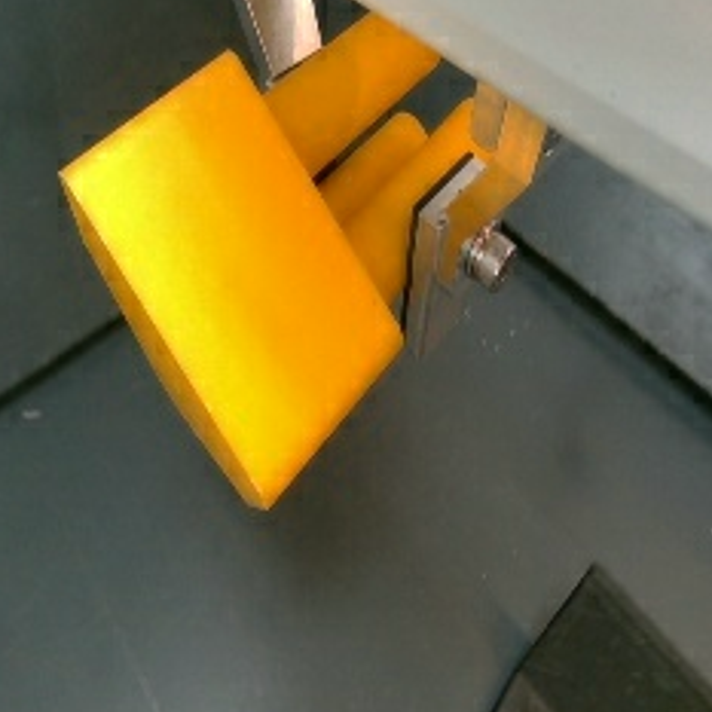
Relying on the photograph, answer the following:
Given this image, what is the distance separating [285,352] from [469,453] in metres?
0.146

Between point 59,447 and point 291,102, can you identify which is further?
point 59,447

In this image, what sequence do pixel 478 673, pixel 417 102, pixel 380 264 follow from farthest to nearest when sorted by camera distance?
pixel 417 102 → pixel 478 673 → pixel 380 264

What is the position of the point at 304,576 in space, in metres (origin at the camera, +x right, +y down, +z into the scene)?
(-0.021, 0.066, 0.189)

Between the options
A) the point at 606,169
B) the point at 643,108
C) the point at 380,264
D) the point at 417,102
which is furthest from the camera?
the point at 417,102

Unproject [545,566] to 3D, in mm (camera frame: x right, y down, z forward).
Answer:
(79, 66, 200)

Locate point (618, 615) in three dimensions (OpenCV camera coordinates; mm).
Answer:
(87, 64, 159)

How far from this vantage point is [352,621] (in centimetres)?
18.3

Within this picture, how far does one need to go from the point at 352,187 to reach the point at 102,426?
147 millimetres

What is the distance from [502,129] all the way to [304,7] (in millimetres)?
64

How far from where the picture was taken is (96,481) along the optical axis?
19.9cm

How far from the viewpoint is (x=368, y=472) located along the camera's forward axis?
21.2cm

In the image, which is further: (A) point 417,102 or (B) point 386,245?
(A) point 417,102

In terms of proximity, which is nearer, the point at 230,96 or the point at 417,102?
the point at 230,96

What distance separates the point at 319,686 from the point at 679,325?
0.707ft

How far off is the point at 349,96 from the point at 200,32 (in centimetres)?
15.6

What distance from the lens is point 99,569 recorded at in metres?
0.182

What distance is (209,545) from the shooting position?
7.51 inches

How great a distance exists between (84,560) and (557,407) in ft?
0.714

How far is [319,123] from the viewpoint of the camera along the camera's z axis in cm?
12.4

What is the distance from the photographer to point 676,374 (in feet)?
0.813

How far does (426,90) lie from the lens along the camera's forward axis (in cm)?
30.8

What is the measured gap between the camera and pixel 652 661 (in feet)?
0.507
